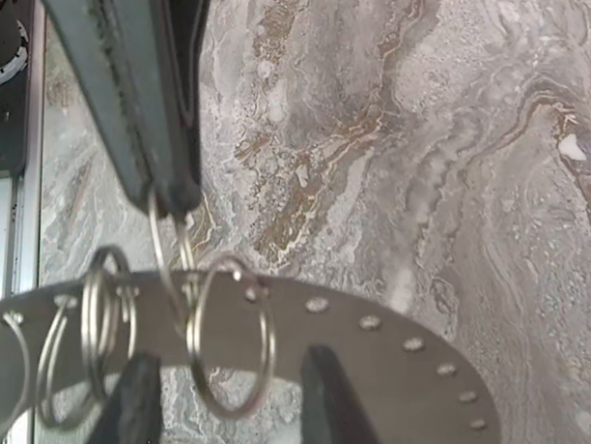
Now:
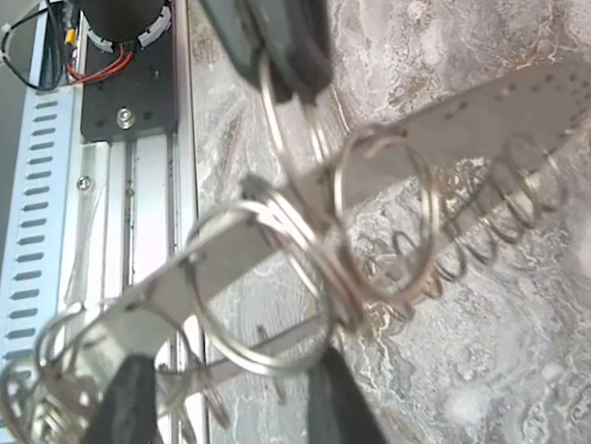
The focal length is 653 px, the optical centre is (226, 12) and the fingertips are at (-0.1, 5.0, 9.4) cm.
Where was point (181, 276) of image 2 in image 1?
[18, 334]
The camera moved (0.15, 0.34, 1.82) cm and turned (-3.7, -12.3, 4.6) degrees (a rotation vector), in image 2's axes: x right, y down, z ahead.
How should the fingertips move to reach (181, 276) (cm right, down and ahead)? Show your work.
Match in image 1: (18, 334)
Lens distortion: small, but non-square pixels can throw off triangulation
Depth by eye ≈ 9.8 cm
Right of the camera ≈ -0.7 cm
Down from the camera ≈ 3.7 cm
From the fingertips = (right, down, depth) - fingertips = (-0.7, 3.7, 9.8) - (-0.1, 5.0, 9.4) = (-0.6, -1.3, 0.4) cm
Between the fingers? maybe
